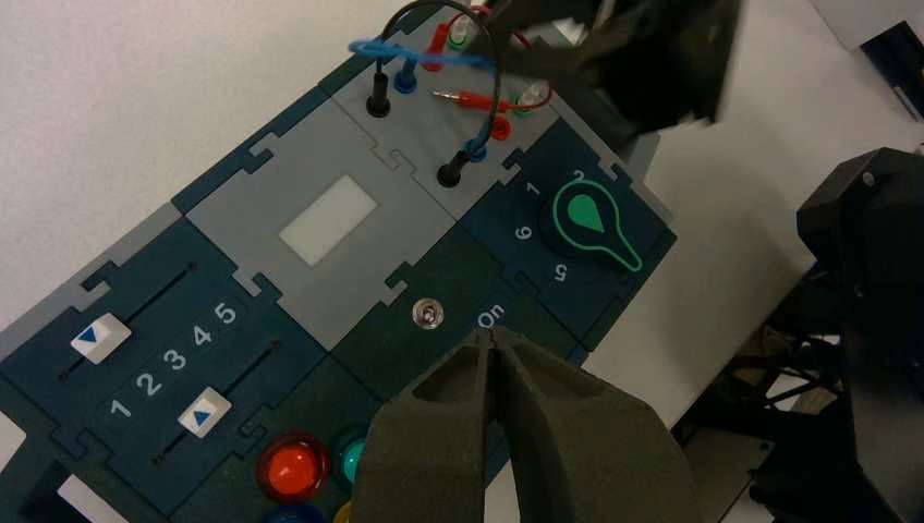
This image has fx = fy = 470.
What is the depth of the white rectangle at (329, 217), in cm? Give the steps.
True size ≈ 4.9 cm
Edges: (294, 252), (361, 188)
Apparent size = √((361 - 294)² + (252 - 188)²) = 93 px
Depth = focal length · true size / apparent size = 470 · 4.9 / 93 = 24.8 cm
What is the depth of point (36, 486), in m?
0.20
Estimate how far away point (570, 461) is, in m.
0.07
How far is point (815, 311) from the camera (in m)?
0.34
